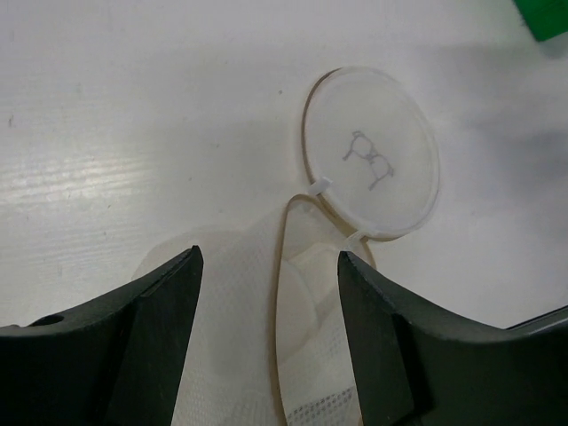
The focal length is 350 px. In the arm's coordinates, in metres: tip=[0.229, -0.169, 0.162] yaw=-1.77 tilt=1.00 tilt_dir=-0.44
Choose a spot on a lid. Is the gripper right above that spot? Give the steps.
Lid: at (373, 163)
Spot straight below the gripper: (214, 248)
Offset right in the picture ≈ 0.148 m
Offset up in the picture ≈ 0.082 m
Picture right, in the arm's axes = (cos(yaw), sin(yaw)) = (cos(-1.77), sin(-1.77)) = (-0.198, -0.980)
Picture up, in the arm's axes = (-sin(yaw), cos(yaw)) = (0.980, -0.198)
Move = offset right × picture right + offset up × picture up = 0.148 × (-0.198, -0.980) + 0.082 × (0.980, -0.198) = (0.051, -0.161) m
Goal = tip + move = (0.229, -0.169) + (0.051, -0.161) = (0.280, -0.330) m
Distance to move = √(0.051² + (-0.161)²) = 0.169 m
Lined up (within 0.02 m)? 0.169 ≥ 0.02, so no
